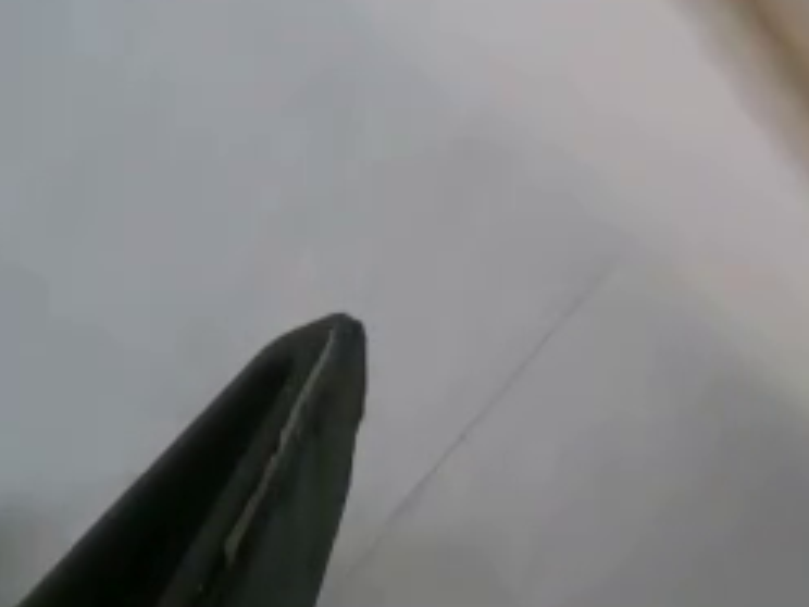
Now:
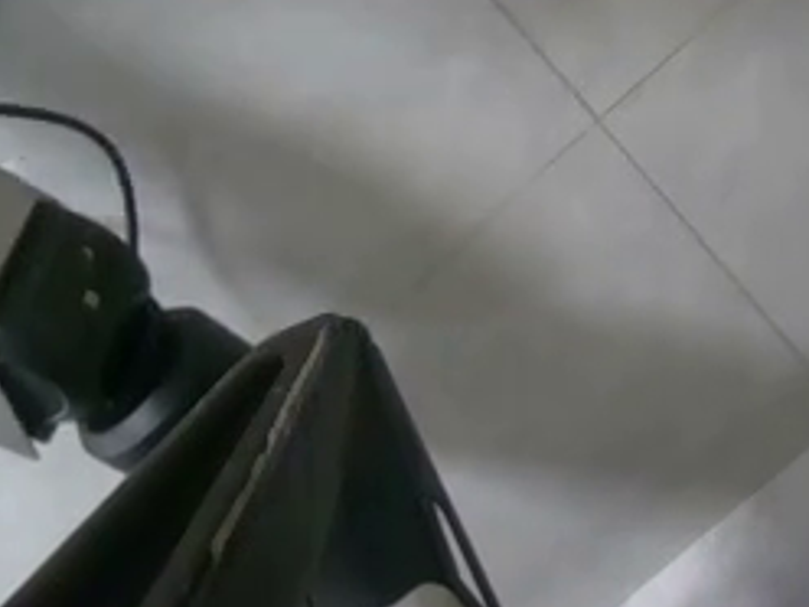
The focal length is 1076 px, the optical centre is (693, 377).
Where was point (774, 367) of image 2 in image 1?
out of view
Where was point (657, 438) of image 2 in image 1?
out of view
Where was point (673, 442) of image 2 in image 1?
out of view
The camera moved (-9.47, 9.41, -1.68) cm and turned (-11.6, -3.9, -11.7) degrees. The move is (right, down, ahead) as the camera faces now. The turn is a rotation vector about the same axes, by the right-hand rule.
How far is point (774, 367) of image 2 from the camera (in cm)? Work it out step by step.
Match in image 1: out of view, so can't triangulate
Depth by eye: about 80.8 cm
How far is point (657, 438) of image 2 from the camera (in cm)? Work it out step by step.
Match in image 1: out of view, so can't triangulate
Depth by eye: about 82.0 cm
